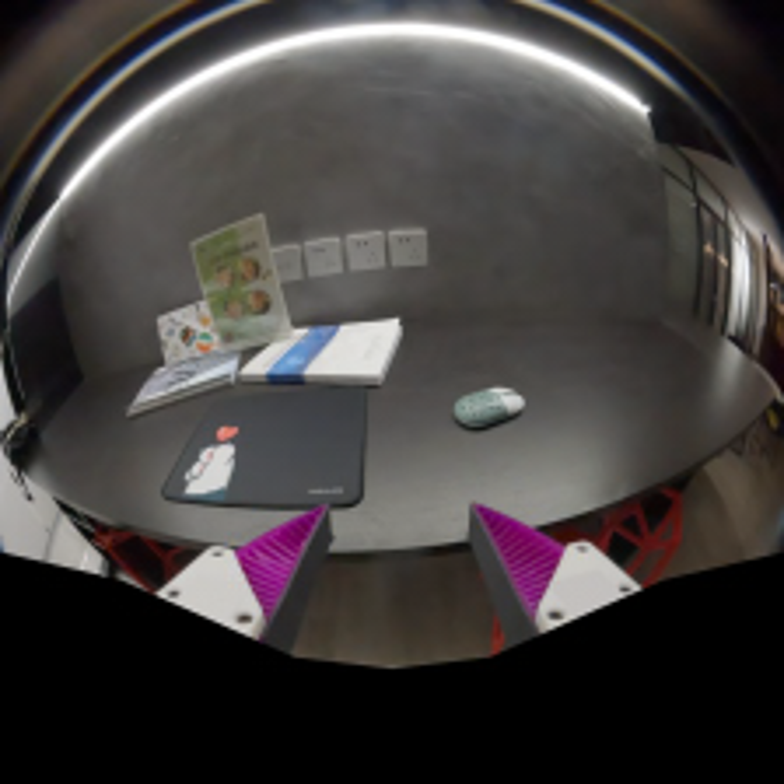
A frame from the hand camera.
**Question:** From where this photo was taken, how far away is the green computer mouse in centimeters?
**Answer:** roughly 40.7 cm

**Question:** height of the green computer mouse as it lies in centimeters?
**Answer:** roughly 2.7 cm

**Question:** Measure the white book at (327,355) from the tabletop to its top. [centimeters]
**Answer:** roughly 3.4 cm

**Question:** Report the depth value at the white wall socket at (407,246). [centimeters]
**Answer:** roughly 67.3 cm

